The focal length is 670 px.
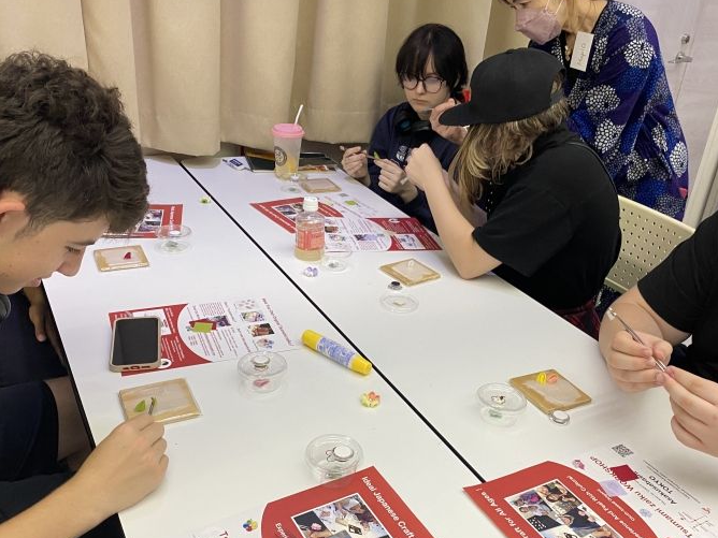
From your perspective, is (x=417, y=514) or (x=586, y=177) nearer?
(x=417, y=514)

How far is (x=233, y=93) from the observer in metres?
2.32

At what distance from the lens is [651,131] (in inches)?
86.8

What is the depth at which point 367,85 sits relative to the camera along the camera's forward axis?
244 cm

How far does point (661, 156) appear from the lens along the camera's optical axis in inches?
86.8

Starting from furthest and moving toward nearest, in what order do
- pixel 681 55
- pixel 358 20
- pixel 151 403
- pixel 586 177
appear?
pixel 681 55, pixel 358 20, pixel 586 177, pixel 151 403

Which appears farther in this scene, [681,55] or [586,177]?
[681,55]

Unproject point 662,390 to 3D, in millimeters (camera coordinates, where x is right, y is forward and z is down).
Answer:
(536, 1170, 215)

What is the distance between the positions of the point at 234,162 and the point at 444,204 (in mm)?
883

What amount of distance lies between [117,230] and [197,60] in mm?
1257

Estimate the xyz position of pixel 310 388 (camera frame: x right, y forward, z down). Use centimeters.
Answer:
(-8, 111, 20)

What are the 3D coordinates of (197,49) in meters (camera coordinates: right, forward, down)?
(-0.50, 2.10, -0.68)

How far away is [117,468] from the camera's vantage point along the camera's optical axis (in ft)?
2.81

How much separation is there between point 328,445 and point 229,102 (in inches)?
64.3

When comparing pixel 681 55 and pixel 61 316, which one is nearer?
pixel 61 316

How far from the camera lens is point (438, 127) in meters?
2.10

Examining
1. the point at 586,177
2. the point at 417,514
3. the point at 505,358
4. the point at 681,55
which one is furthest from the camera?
the point at 681,55

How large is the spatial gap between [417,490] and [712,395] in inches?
17.3

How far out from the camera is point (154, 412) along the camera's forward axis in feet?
3.33

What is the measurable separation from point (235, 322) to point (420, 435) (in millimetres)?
449

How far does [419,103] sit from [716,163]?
219 cm

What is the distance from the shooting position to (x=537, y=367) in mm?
1218

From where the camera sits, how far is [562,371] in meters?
1.21
